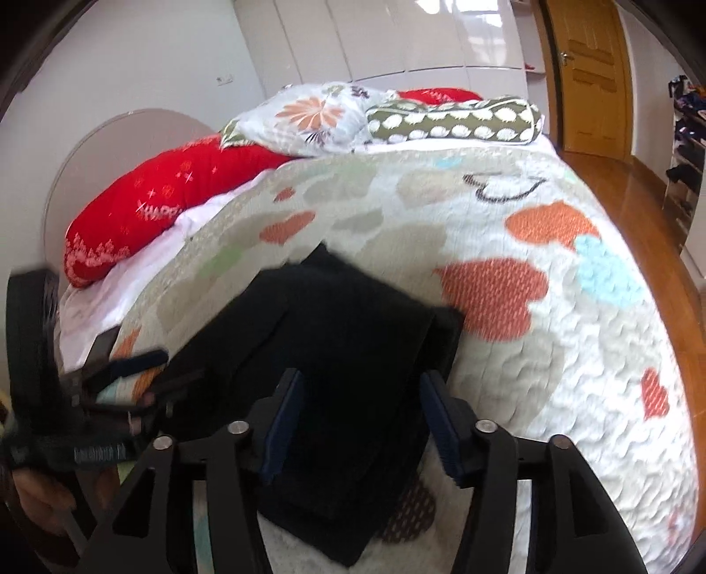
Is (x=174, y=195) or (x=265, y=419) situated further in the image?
(x=174, y=195)

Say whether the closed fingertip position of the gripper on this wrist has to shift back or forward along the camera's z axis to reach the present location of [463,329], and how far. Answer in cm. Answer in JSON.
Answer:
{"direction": "forward", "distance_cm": 5.3}

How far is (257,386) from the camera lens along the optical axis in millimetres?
152

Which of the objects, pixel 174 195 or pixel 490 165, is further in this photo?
pixel 174 195

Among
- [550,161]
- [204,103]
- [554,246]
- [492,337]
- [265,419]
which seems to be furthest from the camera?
[204,103]

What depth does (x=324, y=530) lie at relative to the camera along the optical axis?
0.10 meters

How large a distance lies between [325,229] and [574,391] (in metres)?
0.32

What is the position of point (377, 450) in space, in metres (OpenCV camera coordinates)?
(0.009, 0.071, 0.120)

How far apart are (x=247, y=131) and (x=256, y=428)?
780 millimetres

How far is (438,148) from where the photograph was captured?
18.91 inches

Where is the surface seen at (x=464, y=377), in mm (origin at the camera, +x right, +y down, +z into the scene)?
(66, 46, 160)

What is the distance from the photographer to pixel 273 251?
0.34m

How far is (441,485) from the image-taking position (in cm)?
11.9

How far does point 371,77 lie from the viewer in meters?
1.50

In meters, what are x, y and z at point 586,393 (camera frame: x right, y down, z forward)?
(0.146, 0.057, 0.123)

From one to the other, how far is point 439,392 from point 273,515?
0.379 feet

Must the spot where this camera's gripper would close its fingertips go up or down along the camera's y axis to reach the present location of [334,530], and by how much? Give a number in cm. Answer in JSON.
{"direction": "down", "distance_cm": 7.7}

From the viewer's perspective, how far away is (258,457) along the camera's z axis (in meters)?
0.07

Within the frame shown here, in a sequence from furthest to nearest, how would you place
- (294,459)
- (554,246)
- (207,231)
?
(207,231), (554,246), (294,459)

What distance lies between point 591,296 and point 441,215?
187 millimetres

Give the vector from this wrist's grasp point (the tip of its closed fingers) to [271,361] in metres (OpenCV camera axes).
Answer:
(-0.057, -0.001, 0.033)

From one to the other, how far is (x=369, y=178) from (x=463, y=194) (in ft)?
0.55

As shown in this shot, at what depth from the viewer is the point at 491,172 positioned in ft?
1.11

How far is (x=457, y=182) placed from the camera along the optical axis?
1.100 feet

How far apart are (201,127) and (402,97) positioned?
156.0 cm

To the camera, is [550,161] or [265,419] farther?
[550,161]

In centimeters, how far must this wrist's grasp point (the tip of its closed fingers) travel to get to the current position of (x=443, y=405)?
4.9
